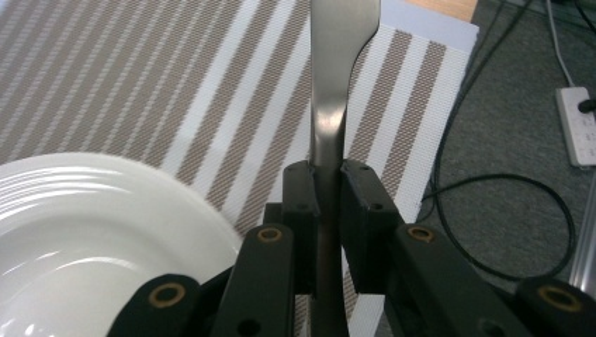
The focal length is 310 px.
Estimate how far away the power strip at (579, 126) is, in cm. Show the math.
Actual span ~ 21.9 cm
Opposite edges: (571, 87), (587, 164)
Span in pixels = sqrt((587 - 571)**2 + (164 - 87)**2) = 79 px
Distance from the camera = focal length * actual span / span in pixels = 310 * 21.9 / 79 = 85.9 cm
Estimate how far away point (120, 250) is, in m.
0.161
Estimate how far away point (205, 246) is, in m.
0.141
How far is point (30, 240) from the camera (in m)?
0.156
